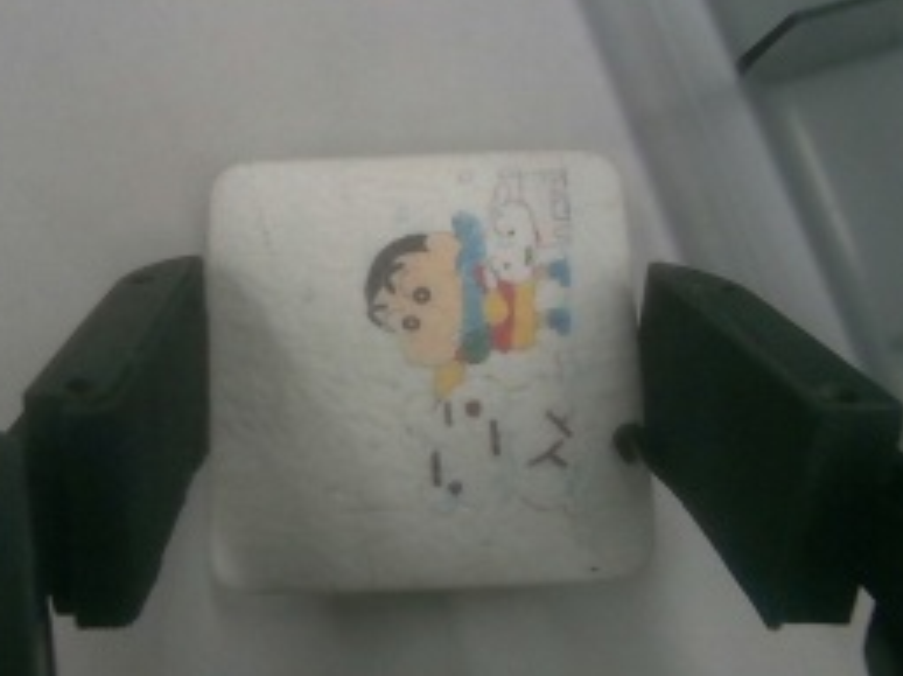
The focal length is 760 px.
(1) How wide is the white square towel from the gripper's point of view, in cm?
Solution: roughly 4.9 cm
(2) Checking: how far is the white square towel from my camera right now, in cm?
Solution: roughly 8.6 cm
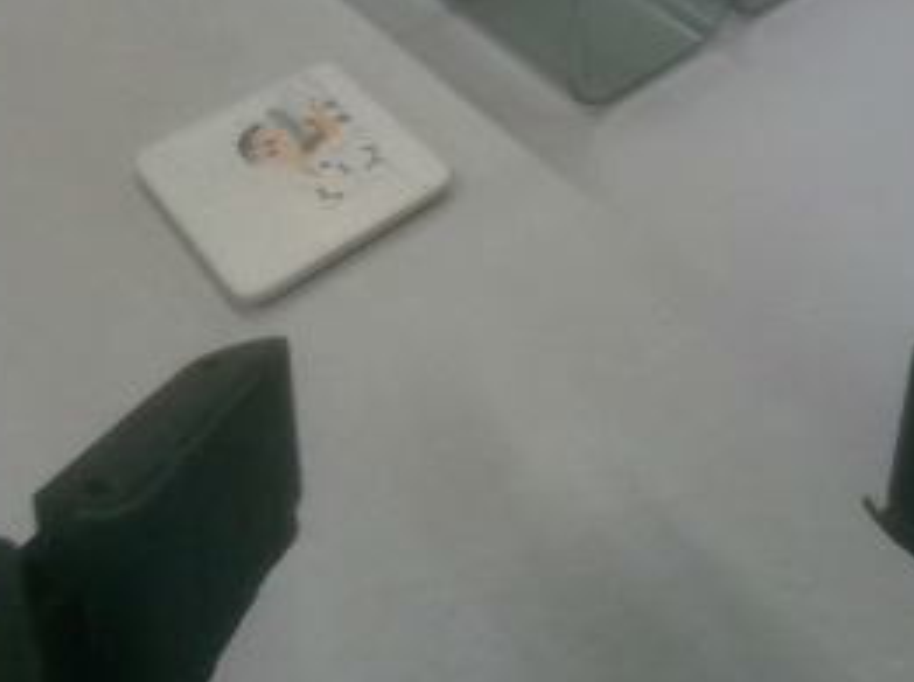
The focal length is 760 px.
(3) How wide is the tile from the gripper's point of view, in cm?
Solution: roughly 5.8 cm
(4) Checking: how far is the tile from my camera right now, in cm?
Solution: roughly 18.1 cm
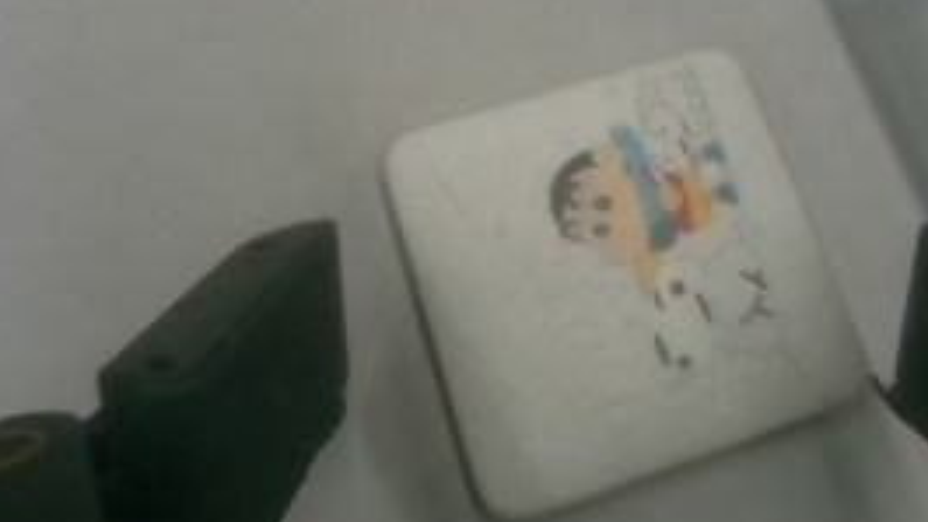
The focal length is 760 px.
(5) Checking: how far is the tile from my camera right now, in cm?
Solution: roughly 11.1 cm
